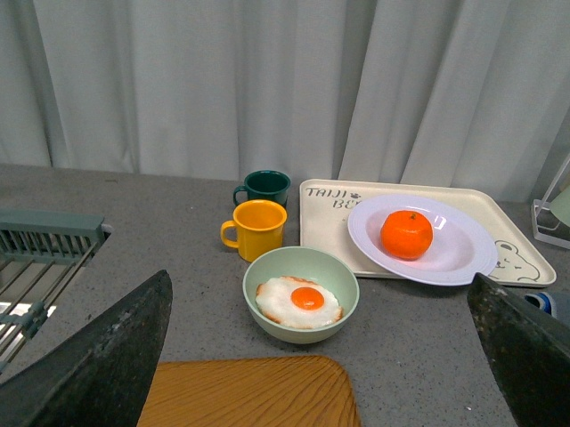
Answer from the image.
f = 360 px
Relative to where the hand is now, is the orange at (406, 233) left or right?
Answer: Should be right.
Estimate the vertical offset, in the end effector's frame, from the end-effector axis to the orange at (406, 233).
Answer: It's 20.5 centimeters down.
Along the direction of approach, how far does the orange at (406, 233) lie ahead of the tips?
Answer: 34.9 centimeters forward.
